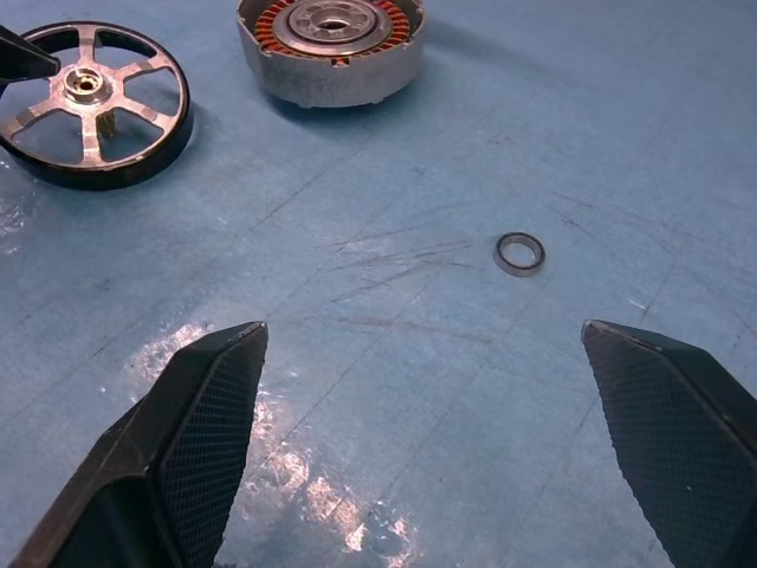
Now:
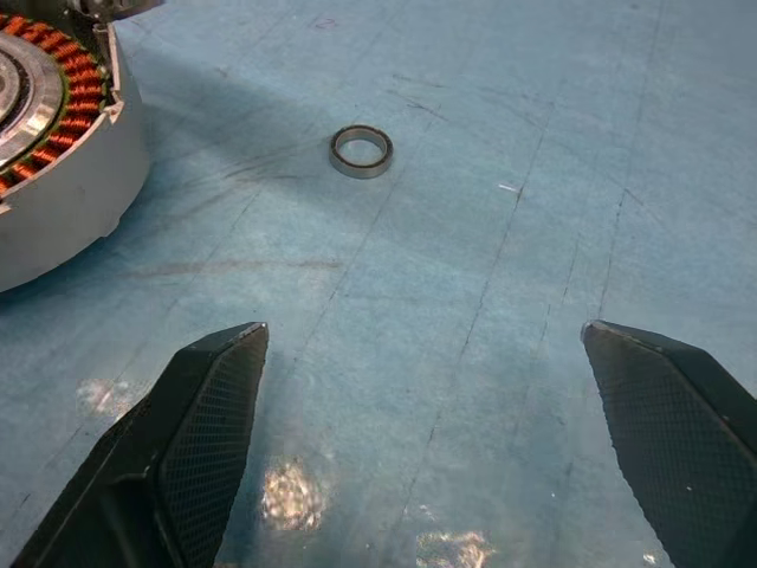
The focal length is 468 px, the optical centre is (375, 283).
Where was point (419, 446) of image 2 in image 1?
[531, 494]
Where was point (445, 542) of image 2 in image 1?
out of view
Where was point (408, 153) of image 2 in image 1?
[557, 261]
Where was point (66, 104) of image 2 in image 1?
moved
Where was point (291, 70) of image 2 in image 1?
[471, 177]
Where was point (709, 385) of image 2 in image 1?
on the gripper
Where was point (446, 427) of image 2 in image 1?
[555, 486]
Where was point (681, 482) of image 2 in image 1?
on the gripper
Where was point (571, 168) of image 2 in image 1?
[697, 296]
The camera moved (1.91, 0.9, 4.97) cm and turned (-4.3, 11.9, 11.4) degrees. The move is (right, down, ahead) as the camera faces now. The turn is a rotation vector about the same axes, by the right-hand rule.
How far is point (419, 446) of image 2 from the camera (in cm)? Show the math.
Same point in image 1: (531, 494)
Lens distortion: small
With the camera's turn undone = (531, 494) rotated by (4.3, -11.9, -11.4) degrees = (458, 421)
Disparity in x = 458 - 419 = 39 px
Pixels from centre = 458 - 375 = 83 px
Depth = (focal length · move right - pixels from centre · move ahead) / disparity = (468 · 1.91 - 83 · 4.97) / 39 = (893.88 - 412.51) / 39 = 481.37 / 39 = 12.3 cm
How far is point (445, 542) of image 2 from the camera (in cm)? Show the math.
Same point in image 1: out of view, so can't triangulate
Estimated depth ≈ 10.4 cm
